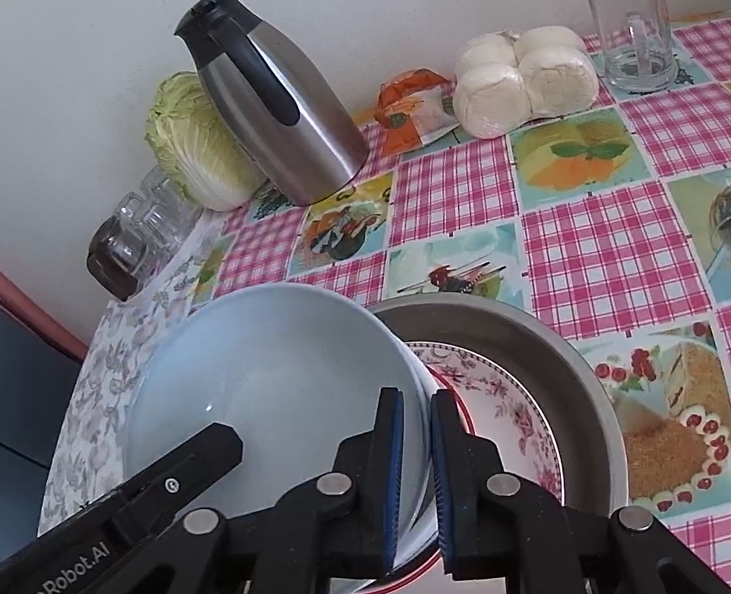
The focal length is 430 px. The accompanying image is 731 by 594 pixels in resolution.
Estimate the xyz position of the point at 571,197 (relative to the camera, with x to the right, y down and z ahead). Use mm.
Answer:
(167, -82, 316)

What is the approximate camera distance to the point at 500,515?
0.240 feet

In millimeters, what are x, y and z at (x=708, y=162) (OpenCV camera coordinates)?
(275, -109, 254)

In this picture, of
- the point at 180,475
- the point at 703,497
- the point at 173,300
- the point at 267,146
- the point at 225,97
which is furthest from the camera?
the point at 173,300

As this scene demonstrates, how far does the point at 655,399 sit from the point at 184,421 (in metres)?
0.246

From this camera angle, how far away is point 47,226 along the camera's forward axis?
951 mm

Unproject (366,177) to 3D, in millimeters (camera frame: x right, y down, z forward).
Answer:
(0, -140, 494)

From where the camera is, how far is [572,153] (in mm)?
335

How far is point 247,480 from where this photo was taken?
15.8 centimetres

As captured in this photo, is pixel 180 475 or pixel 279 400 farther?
pixel 279 400

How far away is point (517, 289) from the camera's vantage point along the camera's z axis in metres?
0.298

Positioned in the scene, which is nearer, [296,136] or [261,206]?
[296,136]

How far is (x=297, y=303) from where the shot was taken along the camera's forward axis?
0.163m

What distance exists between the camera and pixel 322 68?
1.905 ft

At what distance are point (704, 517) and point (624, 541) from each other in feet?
0.576

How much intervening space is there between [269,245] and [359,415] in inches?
15.48

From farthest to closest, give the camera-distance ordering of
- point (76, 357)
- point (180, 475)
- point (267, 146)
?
point (76, 357) → point (267, 146) → point (180, 475)

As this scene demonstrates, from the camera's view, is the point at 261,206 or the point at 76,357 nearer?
the point at 261,206

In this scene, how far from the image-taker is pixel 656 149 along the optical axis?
28.7 cm

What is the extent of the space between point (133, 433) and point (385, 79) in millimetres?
590

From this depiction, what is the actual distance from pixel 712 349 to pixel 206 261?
58.5 cm

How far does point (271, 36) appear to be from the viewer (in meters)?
0.398

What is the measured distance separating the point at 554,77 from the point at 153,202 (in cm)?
58.2
